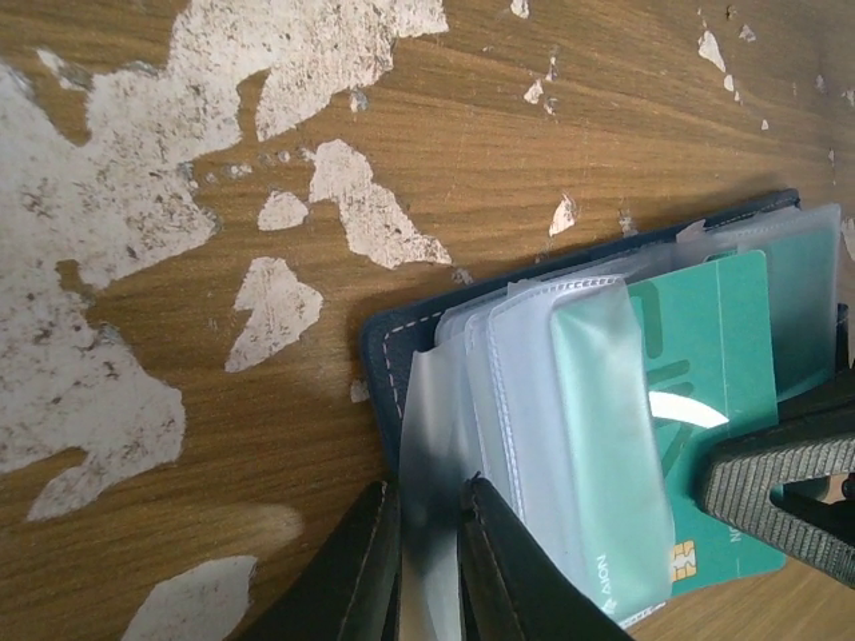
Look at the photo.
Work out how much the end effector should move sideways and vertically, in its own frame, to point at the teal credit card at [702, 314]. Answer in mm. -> Go 60 mm right and 25 mm up.
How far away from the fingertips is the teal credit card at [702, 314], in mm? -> I estimate 72 mm.
